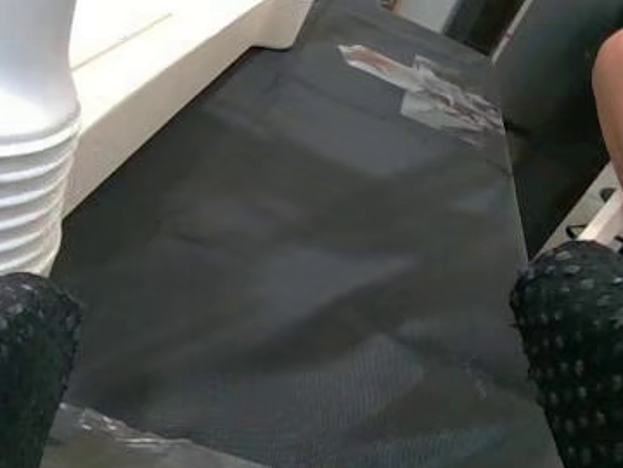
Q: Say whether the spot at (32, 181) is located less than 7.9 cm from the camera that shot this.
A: No.
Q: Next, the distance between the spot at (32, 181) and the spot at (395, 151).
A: 295 mm.
